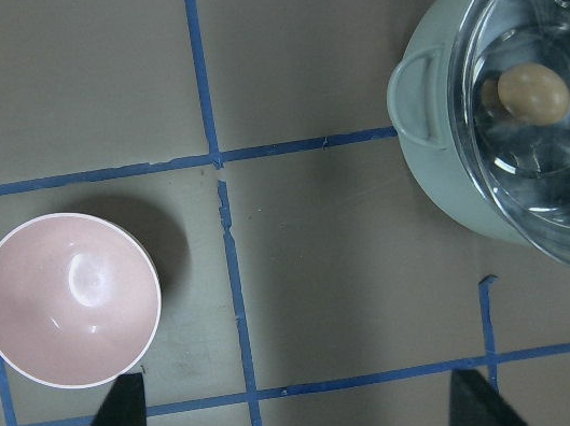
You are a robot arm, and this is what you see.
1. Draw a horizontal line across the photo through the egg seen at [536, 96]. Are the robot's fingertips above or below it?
Below.
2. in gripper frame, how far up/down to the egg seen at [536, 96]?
Up 117 mm.
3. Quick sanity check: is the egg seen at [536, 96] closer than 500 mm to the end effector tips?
Yes.
